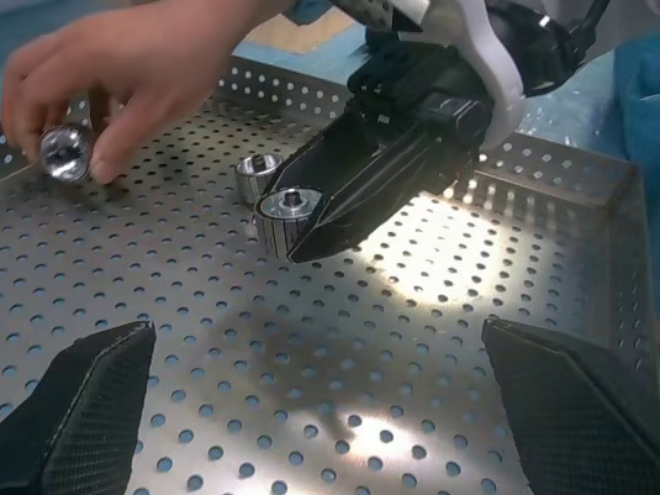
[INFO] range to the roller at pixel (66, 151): 12.0 inches
